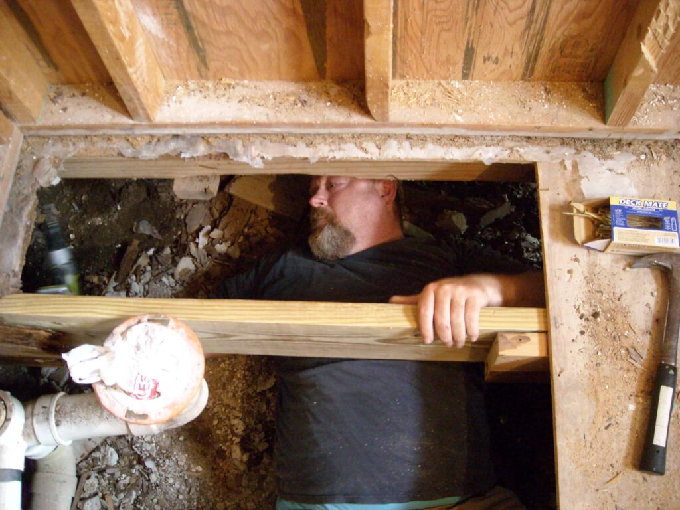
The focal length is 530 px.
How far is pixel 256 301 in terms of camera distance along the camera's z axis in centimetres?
124

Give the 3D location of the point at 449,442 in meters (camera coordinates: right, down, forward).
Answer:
(0.30, 0.52, 1.48)

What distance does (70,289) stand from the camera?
184cm

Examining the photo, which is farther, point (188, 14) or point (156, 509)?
point (156, 509)

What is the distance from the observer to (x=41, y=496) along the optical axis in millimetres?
1652

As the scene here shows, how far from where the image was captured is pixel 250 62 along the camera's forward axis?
1273mm

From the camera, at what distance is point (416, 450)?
1473 millimetres

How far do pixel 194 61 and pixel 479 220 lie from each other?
127 centimetres

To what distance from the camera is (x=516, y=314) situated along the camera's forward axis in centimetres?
118

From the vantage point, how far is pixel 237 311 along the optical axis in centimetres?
122

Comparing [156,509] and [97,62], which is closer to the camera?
[97,62]

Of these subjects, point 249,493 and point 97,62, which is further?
point 249,493

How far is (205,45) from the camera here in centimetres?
124

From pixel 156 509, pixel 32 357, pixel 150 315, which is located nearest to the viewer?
pixel 150 315

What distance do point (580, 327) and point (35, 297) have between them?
49.8 inches

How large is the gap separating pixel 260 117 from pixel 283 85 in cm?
10

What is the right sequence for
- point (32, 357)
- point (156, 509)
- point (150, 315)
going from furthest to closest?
point (156, 509), point (32, 357), point (150, 315)

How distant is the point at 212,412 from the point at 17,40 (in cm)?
129

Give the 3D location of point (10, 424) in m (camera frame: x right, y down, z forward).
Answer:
(-0.85, 0.44, 1.38)

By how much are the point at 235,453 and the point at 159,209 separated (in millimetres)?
954

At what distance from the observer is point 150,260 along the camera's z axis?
79.8 inches

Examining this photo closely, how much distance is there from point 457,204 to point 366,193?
479 mm

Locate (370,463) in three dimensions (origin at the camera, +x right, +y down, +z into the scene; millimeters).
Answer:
(85, 571, 1463)
